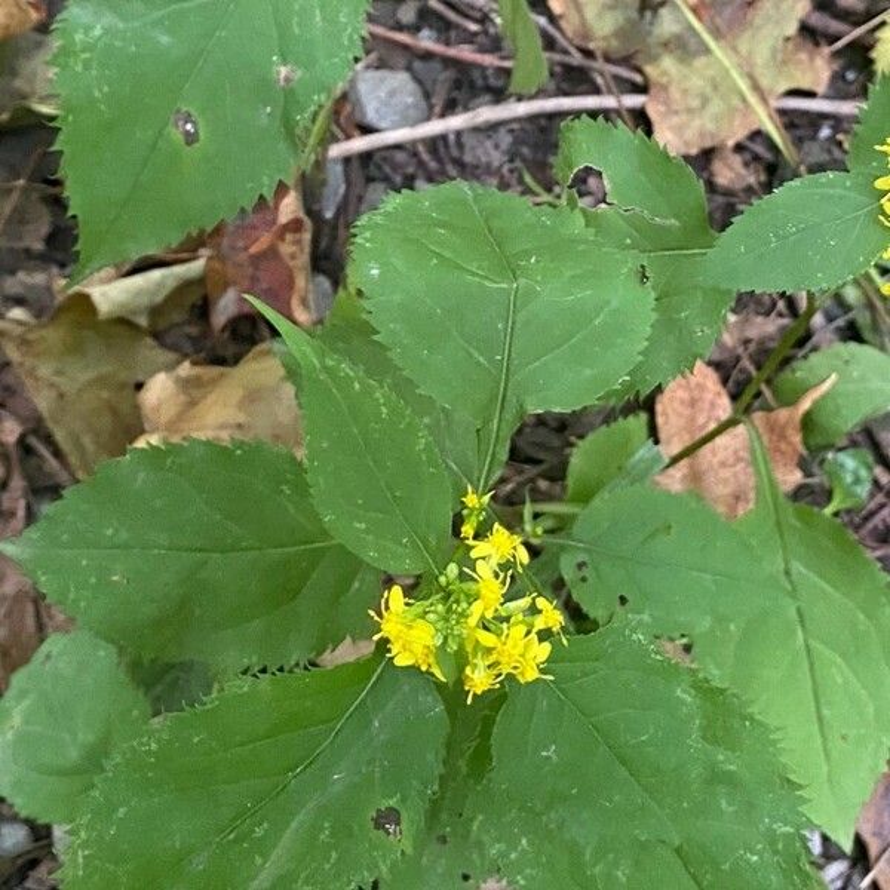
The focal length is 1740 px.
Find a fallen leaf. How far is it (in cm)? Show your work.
Position in the image: (732, 445)
Endpoints: (657, 429), (801, 453)
Size in pixels = √((801 − 657)² + (453 − 429)²) = 146 px
Actual size ≈ 4.5 cm
Distance = focal length × actual size / size in pixels = 1740 × 4.5 / 146 = 53.6 cm
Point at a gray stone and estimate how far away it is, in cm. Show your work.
Position in the image: (387, 100)
Endpoints: (349, 89), (429, 110)
Size in pixels = √((429 − 349)² + (110 − 89)²) = 83 px
Actual size ≈ 2.6 cm
Distance = focal length × actual size / size in pixels = 1740 × 2.6 / 83 = 54.5 cm
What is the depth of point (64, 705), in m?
0.458
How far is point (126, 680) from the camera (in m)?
0.454
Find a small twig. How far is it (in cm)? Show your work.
Position in the image: (546, 107)
Endpoints: (328, 152), (858, 103)
Size in pixels = √((858 − 328)² + (152 − 103)²) = 532 px
Actual size ≈ 16.8 cm
Distance = focal length × actual size / size in pixels = 1740 × 16.8 / 532 = 54.9 cm
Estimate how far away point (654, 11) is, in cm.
56.9
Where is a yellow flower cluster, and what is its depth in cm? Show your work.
Position in the image: (473, 613)
Endpoints: (433, 675), (521, 539)
Size in pixels = √((521 − 433)² + (675 − 539)²) = 162 px
Actual size ≈ 3.3 cm
Distance = focal length × actual size / size in pixels = 1740 × 3.3 / 162 = 35.4 cm
